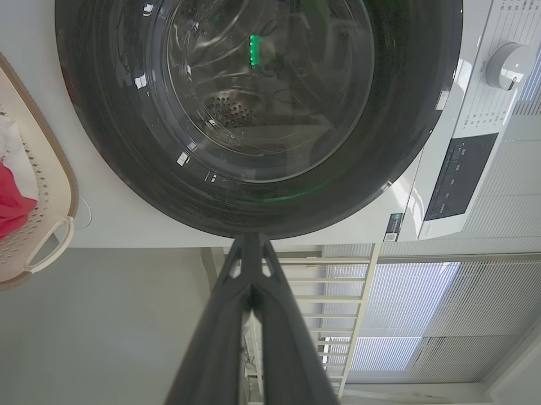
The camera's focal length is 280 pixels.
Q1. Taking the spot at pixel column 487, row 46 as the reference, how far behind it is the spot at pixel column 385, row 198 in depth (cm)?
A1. 11.2 centimeters.

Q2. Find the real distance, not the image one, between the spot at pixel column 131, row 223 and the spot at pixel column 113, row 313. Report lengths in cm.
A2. 44.2 centimeters.

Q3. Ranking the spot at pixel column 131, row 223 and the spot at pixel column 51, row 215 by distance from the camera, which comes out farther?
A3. The spot at pixel column 131, row 223.

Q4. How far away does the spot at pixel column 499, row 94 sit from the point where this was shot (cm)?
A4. 42.6 centimeters.

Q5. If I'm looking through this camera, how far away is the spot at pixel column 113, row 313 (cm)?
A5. 78.6 centimeters.

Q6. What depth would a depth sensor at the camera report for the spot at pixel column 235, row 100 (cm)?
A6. 43.5 centimeters.

